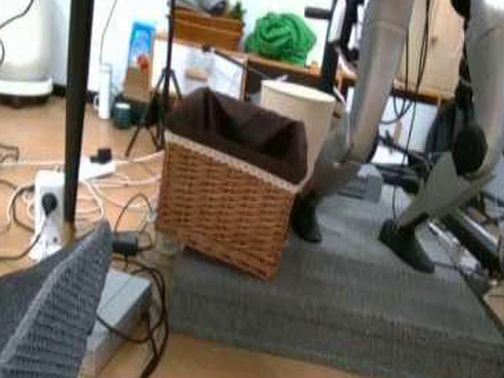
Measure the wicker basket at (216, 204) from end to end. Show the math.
Physical size ≈ 29.0 cm
Edges: (163, 183), (287, 233)
Size in pixels = √((287 − 163)² + (233 − 183)²) = 134 px
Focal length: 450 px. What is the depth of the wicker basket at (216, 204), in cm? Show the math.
Distance = focal length × physical size ÷ size in pixels = 450 × 29.0 ÷ 134 = 97.4 cm
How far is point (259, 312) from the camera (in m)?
0.996
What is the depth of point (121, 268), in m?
1.203
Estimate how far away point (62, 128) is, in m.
2.146
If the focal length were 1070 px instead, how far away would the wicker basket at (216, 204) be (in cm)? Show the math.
Distance = focal length × physical size ÷ size in pixels = 1070 × 29.0 ÷ 134 = 231.6 cm
